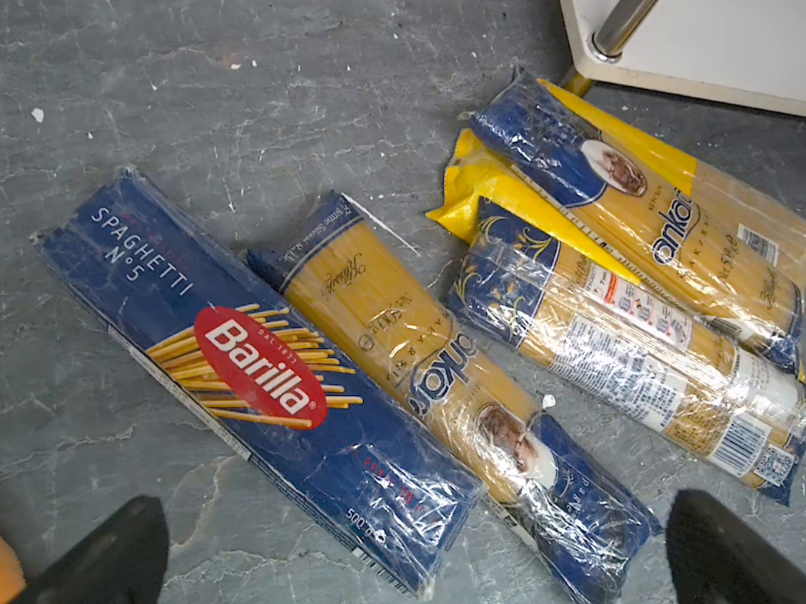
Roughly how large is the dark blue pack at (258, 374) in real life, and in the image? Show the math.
Real size: about 25.7 cm
Edges: (76, 212), (450, 545)
Size in pixels = sqrt((450 - 76)^2 + (545 - 212)^2) = 501 px
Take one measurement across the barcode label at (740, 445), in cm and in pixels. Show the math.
Real size: about 3.7 cm
Edges: (727, 470), (756, 419)
Size in pixels = sqrt((756 - 727)^2 + (470 - 419)^2) = 59 px
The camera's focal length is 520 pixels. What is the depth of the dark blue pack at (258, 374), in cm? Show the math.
Depth = focal length * real size / size in pixels = 520 * 25.7 / 501 = 26.7 cm
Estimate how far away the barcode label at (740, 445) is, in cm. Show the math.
Depth = focal length * real size / size in pixels = 520 * 3.7 / 59 = 32.6 cm
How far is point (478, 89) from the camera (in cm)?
44.8
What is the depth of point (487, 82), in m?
0.454
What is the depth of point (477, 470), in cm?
29.2
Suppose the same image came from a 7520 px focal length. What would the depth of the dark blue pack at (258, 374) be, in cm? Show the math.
Depth = focal length * real size / size in pixels = 7520 * 25.7 / 501 = 385.8 cm
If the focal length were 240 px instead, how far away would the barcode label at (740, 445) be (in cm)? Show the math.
Depth = focal length * real size / size in pixels = 240 * 3.7 / 59 = 15.1 cm
